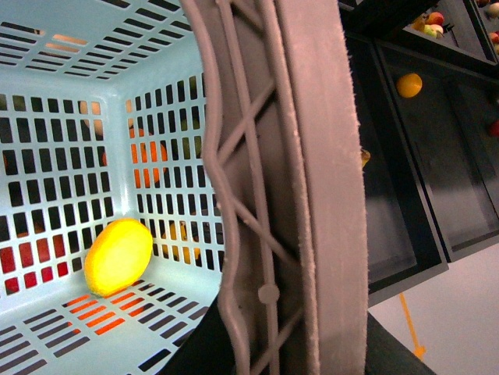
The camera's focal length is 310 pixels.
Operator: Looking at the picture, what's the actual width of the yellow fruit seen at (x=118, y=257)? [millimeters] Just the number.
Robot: 54
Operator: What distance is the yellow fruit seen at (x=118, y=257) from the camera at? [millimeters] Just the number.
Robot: 290
